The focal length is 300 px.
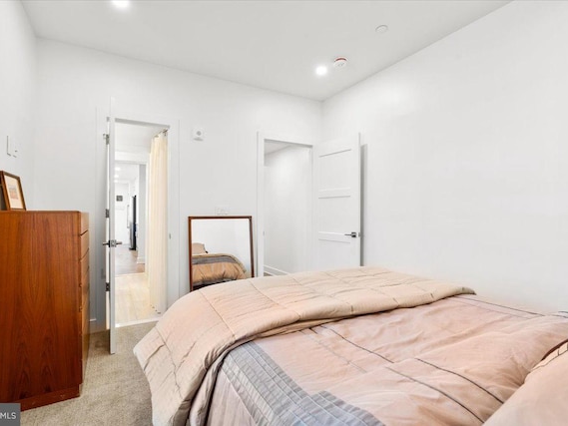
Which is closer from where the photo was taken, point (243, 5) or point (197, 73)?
point (243, 5)

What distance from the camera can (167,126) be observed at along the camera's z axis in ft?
10.1

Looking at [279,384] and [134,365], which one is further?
[134,365]

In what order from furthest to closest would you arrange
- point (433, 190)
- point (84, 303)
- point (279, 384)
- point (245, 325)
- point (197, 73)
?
1. point (197, 73)
2. point (433, 190)
3. point (84, 303)
4. point (245, 325)
5. point (279, 384)

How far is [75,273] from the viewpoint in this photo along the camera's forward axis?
5.78ft

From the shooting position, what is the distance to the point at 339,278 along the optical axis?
2117 millimetres

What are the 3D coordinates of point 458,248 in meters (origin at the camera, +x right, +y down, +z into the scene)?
(1.46, 0.30, 2.57)

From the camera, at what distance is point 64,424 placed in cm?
155

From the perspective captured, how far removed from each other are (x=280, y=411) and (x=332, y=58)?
309 centimetres

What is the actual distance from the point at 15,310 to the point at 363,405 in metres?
1.88

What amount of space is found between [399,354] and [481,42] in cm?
257

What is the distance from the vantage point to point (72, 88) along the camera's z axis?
2.67 meters

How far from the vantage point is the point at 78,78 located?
8.83ft

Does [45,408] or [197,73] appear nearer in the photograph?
[45,408]

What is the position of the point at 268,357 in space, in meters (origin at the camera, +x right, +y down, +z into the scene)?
(-0.06, 0.51, 1.05)

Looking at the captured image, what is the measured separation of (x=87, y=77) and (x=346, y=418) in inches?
132

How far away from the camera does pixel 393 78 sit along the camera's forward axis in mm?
3132

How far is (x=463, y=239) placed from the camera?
253 cm

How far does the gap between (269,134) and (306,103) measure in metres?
0.77

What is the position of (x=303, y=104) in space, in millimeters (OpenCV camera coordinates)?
(260, -1456, 3985)

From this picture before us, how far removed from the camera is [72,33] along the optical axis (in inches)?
98.9

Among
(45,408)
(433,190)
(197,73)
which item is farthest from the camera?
(197,73)

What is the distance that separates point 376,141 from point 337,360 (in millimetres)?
2765
